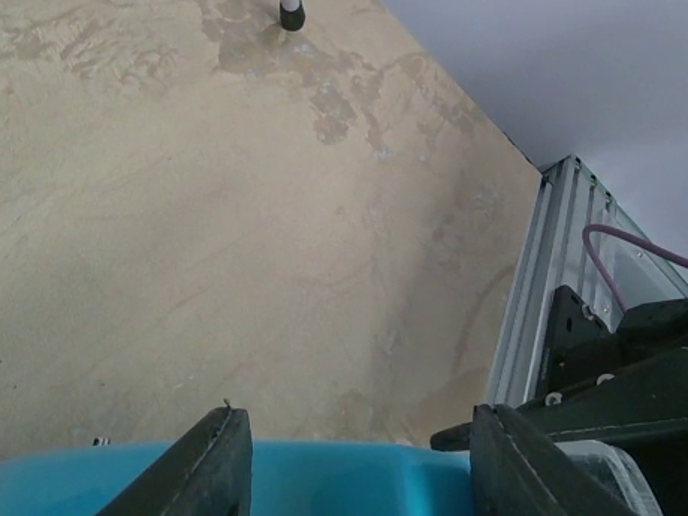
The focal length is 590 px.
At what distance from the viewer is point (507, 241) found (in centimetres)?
52.3

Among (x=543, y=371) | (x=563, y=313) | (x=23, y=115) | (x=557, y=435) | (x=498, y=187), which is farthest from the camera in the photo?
(x=498, y=187)

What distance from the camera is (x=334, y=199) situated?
0.404 metres

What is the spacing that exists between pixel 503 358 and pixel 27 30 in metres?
0.381

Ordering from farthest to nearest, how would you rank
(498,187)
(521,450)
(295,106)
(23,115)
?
(498,187) > (295,106) > (23,115) > (521,450)

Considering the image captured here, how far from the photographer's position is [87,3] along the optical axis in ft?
1.126

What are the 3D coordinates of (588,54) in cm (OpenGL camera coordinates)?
(25.8, 21.5, -60.0)

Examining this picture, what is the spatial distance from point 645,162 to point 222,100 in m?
0.517

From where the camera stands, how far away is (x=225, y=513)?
8.6cm

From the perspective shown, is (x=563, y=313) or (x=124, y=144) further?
(x=563, y=313)

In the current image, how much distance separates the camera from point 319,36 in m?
0.477

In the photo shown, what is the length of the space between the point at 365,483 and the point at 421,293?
32.5cm

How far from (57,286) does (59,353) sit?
3.1 cm

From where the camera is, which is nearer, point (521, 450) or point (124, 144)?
point (521, 450)

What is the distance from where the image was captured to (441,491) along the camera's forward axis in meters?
0.096

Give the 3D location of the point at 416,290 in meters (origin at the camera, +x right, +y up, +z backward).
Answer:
(0.052, -0.023, -0.419)

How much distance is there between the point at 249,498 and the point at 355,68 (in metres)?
0.440

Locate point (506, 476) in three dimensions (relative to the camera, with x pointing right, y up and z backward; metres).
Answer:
(0.022, -0.029, -0.079)

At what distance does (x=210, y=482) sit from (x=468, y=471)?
47 millimetres

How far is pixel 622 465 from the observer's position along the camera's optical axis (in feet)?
0.389

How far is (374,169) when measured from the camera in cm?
44.6

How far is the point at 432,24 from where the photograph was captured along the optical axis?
0.632 m
